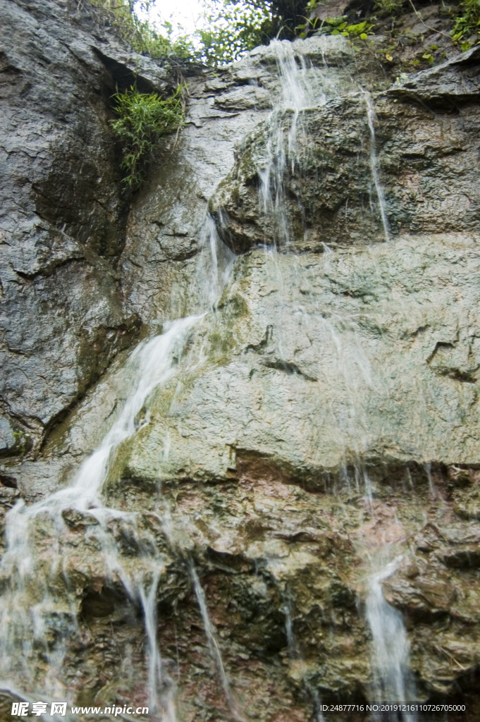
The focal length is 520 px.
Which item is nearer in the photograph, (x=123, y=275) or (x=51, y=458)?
(x=51, y=458)

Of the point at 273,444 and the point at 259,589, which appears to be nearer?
the point at 259,589

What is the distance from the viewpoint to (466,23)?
585 centimetres

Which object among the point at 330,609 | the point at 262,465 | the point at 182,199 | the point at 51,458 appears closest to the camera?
the point at 330,609

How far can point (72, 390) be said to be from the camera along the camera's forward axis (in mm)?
4508

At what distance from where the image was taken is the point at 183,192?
6113 millimetres

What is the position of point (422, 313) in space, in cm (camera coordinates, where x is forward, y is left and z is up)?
(405, -142, 37)

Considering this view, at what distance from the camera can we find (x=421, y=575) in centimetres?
285

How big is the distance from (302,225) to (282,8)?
16.2ft

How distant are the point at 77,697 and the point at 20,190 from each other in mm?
4450

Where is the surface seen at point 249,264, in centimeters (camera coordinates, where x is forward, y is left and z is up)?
(465, -9, 86)

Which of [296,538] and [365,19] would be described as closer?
[296,538]

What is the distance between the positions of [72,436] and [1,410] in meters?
0.64

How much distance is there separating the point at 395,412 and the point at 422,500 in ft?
1.97

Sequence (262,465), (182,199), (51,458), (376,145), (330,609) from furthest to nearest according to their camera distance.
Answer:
(182,199), (376,145), (51,458), (262,465), (330,609)

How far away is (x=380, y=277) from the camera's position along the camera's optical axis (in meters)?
4.39

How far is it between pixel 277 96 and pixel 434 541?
19.0ft

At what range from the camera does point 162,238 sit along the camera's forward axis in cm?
579

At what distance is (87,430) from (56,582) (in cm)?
143

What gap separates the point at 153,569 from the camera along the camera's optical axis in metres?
2.99

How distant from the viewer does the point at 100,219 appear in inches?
226

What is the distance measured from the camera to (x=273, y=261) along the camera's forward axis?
4.63m

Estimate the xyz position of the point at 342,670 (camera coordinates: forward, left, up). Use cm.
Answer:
(265, -52, -157)
